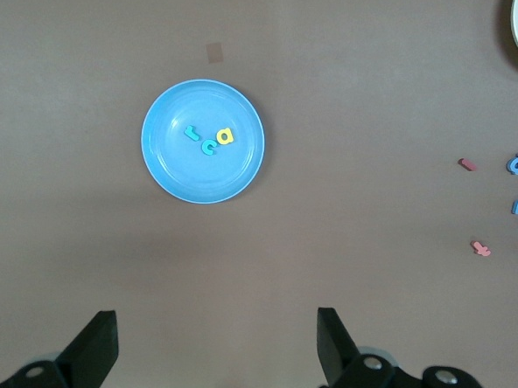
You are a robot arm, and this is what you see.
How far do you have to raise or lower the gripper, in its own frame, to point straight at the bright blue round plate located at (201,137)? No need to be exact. The gripper should go 0.11 m up.
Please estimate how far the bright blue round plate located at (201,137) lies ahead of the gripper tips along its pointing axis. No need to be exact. 0.41 m in the pointing direction.
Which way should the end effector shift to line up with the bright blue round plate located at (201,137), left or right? Left.
